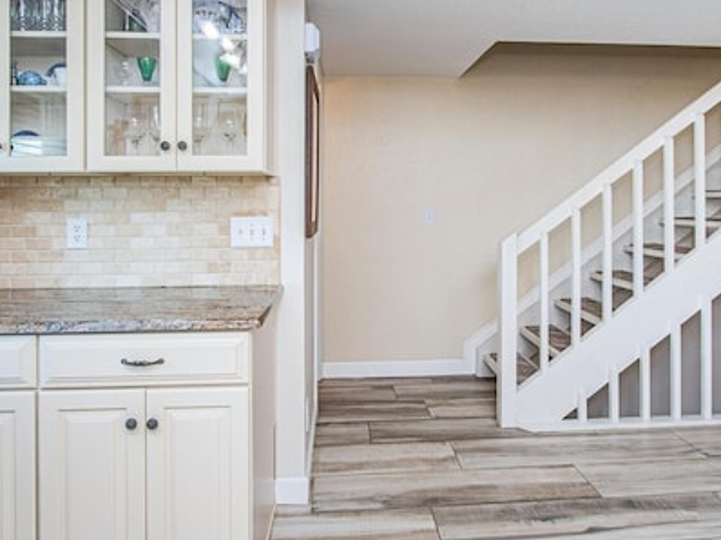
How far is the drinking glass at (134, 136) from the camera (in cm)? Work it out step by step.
Opposite edges: (138, 117), (129, 155)
True span ≈ 13.4 cm
Apparent span = √((138 − 129)² + (155 − 117)²) = 39 px
Focal length ≈ 610 px
Depth = focal length × true span / apparent span = 610 × 13.4 / 39 = 209.6 cm
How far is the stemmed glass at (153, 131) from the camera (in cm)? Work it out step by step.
Opposite edges: (153, 104), (153, 153)
True span ≈ 17.0 cm
Apparent span = 153 − 104 = 49 px
Depth = focal length × true span / apparent span = 610 × 17.0 / 49 = 211.6 cm
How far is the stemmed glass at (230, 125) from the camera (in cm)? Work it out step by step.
Opposite edges: (229, 102), (231, 154)
True span ≈ 18.1 cm
Apparent span = √((231 − 229)² + (154 − 102)²) = 52 px
Depth = focal length × true span / apparent span = 610 × 18.1 / 52 = 212.3 cm
